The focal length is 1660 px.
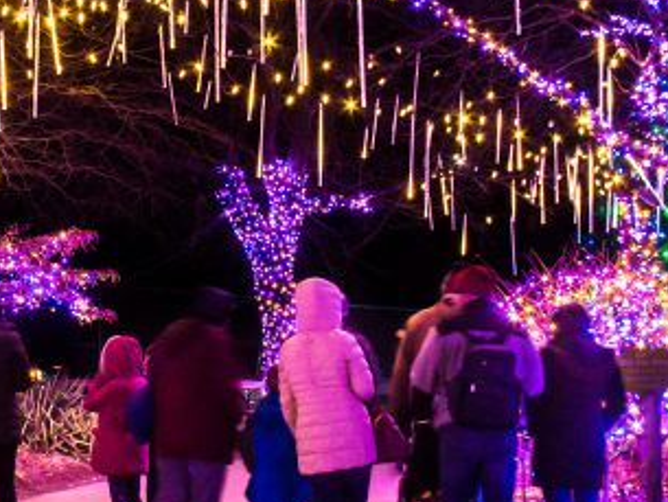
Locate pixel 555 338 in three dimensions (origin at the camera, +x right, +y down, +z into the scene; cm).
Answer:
(130, 51, 973)

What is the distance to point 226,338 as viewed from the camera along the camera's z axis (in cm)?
978

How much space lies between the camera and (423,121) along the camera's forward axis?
28150 mm

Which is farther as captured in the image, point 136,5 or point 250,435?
point 136,5

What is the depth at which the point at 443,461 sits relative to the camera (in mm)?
9122

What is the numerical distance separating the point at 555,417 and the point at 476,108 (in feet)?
32.6

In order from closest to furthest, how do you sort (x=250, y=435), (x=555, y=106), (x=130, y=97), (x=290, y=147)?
1. (x=250, y=435)
2. (x=555, y=106)
3. (x=130, y=97)
4. (x=290, y=147)

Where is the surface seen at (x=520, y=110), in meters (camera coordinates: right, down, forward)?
(2.14, -1.61, 19.10)

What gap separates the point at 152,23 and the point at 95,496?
958 cm

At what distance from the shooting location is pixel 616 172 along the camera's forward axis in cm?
1519

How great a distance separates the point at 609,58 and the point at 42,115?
7.77 meters

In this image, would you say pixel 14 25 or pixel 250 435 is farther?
pixel 14 25

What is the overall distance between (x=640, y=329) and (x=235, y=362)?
7636 mm

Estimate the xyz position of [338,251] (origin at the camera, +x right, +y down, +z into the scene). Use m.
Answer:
(0.10, 0.00, 38.72)

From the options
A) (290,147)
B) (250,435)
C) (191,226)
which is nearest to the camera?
(250,435)

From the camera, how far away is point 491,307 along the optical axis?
362 inches

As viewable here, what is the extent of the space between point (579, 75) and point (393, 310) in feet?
56.3

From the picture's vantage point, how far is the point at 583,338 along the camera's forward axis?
9715 millimetres

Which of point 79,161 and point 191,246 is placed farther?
point 191,246

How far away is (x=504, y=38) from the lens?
60.0ft

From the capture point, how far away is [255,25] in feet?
91.2

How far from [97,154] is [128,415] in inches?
620

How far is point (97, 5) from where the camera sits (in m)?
18.6
